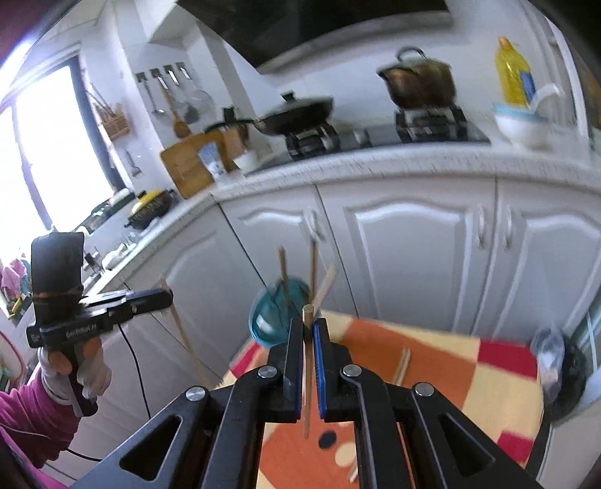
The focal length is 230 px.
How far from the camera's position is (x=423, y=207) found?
46.4 cm

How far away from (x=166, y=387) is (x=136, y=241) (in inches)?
22.37

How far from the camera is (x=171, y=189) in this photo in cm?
104.7

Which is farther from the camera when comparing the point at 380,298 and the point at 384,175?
the point at 380,298

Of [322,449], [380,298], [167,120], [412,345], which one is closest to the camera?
[322,449]

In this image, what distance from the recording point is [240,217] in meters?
0.835

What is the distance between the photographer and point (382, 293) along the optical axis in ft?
2.376

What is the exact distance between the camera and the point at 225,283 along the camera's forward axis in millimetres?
915

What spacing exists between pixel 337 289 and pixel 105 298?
75.0cm

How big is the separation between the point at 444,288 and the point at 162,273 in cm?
89.3

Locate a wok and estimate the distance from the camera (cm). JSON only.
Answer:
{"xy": [301, 109], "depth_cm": 62.2}

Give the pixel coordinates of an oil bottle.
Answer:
(513, 75)

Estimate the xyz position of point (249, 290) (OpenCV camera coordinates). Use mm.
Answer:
(-241, 108, 1025)

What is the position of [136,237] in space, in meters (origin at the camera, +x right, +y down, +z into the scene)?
(-0.626, -0.109, 0.705)

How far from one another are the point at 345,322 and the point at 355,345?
2.40 inches

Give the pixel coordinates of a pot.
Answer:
(421,79)

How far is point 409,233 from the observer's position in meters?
0.528

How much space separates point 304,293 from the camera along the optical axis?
0.390m

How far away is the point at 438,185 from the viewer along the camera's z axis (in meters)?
0.406

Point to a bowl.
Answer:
(522, 124)

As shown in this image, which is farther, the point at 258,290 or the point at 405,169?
the point at 258,290
